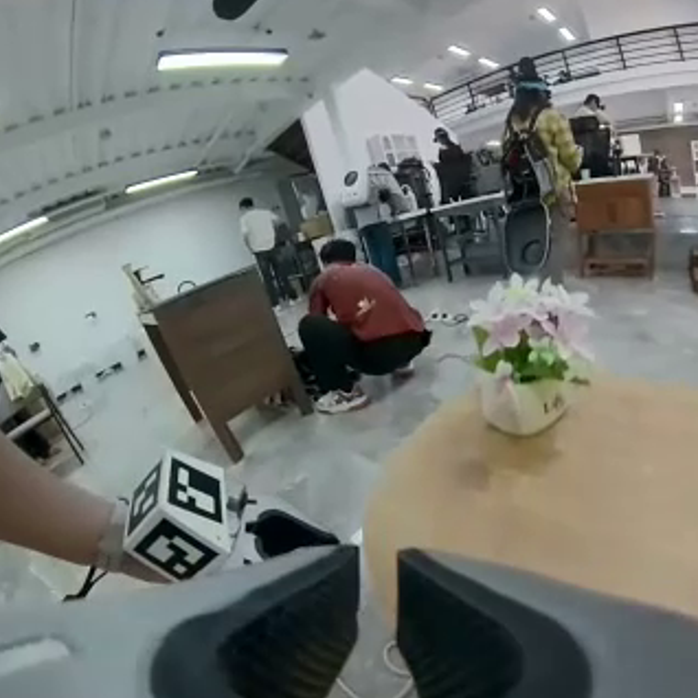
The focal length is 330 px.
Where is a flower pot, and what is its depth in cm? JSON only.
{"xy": [519, 409], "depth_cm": 41.5}
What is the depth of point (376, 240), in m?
3.443
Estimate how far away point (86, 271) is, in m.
4.345
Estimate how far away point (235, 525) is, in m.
0.291
